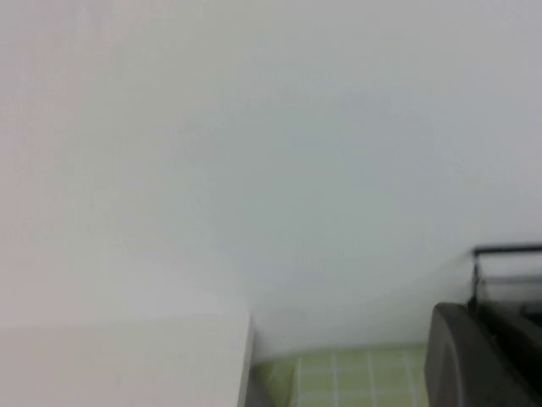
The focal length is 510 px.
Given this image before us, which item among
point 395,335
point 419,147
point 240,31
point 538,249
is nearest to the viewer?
point 240,31

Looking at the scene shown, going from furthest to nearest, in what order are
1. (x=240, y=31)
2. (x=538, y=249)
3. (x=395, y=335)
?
(x=395, y=335) > (x=538, y=249) > (x=240, y=31)

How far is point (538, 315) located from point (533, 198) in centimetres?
19.5

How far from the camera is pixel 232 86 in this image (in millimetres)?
544

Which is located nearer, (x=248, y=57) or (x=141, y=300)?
(x=248, y=57)

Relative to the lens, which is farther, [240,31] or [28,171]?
[28,171]

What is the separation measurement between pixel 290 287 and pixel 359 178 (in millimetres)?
203

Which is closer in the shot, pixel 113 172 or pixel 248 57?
pixel 248 57

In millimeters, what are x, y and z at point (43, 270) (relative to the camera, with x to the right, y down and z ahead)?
(-324, 87, 744)

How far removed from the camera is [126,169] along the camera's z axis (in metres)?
0.62

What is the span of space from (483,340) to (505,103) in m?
0.53

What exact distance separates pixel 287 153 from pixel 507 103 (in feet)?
0.80

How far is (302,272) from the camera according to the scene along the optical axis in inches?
28.04

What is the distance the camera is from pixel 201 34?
51.1 centimetres

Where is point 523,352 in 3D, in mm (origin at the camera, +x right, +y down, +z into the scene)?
(44, 24, 88)

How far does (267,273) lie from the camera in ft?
2.35

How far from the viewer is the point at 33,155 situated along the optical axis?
0.62 metres

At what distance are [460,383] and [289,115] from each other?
1.655 feet

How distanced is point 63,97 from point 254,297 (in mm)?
371

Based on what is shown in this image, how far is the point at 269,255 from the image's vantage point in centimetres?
69.6

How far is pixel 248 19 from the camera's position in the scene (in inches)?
19.65

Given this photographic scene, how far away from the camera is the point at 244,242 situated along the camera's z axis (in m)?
0.69

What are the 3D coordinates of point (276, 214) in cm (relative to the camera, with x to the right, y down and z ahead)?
(1.1, 0.6, 65.4)
